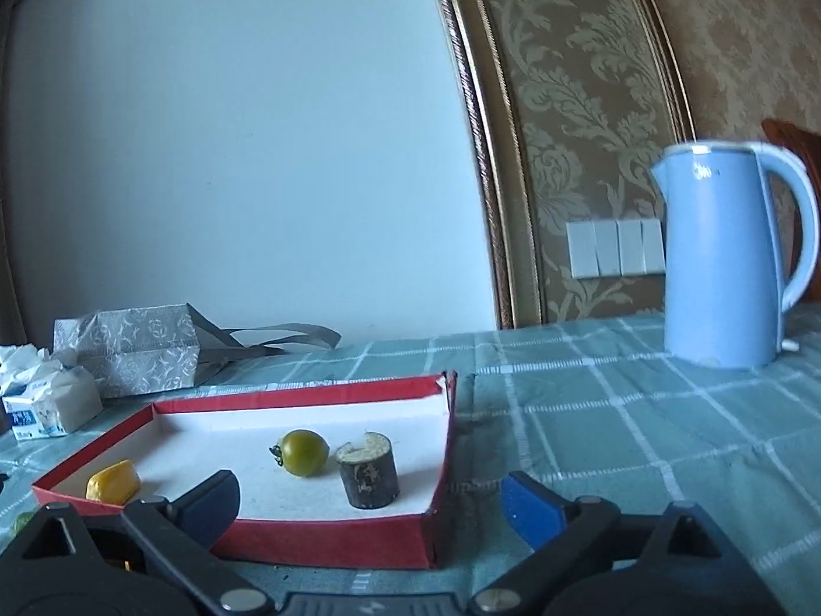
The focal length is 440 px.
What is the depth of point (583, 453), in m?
0.270
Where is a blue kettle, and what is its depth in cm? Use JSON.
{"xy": [727, 294], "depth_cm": 32.2}
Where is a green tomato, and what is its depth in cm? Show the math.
Pixel: (300, 452)
Opposite edges: (286, 434), (318, 471)
Size in pixels = √((318 - 286)² + (471 - 434)²) = 49 px
Physical size ≈ 3.4 cm
Distance from the camera = focal length × physical size / size in pixels = 440 × 3.4 / 49 = 30.5 cm
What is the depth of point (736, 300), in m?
0.317
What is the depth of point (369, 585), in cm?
19.5
